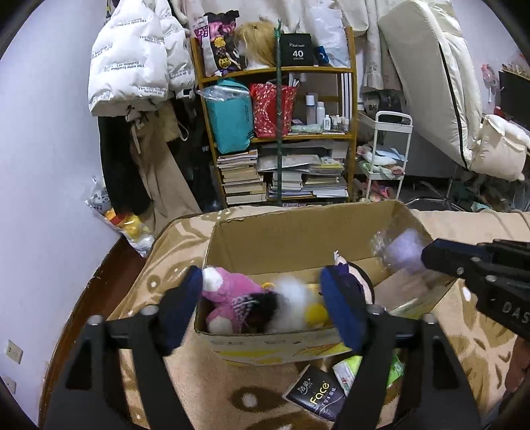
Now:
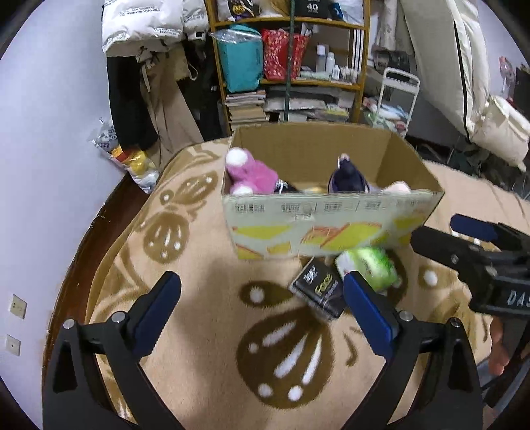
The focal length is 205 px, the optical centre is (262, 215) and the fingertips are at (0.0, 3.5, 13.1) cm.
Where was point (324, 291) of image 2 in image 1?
[320, 399]
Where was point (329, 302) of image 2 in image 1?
[326, 408]
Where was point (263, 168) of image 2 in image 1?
[244, 285]
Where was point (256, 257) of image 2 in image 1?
[246, 365]
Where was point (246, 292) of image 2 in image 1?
[238, 397]
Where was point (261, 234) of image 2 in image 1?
[247, 354]
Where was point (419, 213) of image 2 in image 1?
[427, 305]
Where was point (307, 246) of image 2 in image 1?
[301, 356]
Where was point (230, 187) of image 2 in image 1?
[206, 316]
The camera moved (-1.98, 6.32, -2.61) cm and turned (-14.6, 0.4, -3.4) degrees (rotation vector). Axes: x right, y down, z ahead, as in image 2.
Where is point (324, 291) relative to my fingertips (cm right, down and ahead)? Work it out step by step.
In image 1: (320, 399)
Lens distortion: too large to triangulate
Depth by eye ≈ 19.8 cm
Right of the camera ≈ 6.5 cm
Down from the camera ≈ 8.0 cm
Offset = (right, down, depth) − fingertips = (6.5, 8.0, 19.8) − (0.0, 3.5, 13.1) = (6.5, 4.5, 6.7) cm
Between the fingers? no
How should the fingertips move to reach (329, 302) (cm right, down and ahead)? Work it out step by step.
In image 1: (326, 408)
Lens distortion: too large to triangulate
Depth by eye ≈ 19.1 cm
Right of the camera ≈ 7.0 cm
Down from the camera ≈ 9.1 cm
Offset = (right, down, depth) − fingertips = (7.0, 9.1, 19.1) − (0.0, 3.5, 13.1) = (7.0, 5.6, 6.0) cm
Between the fingers? no
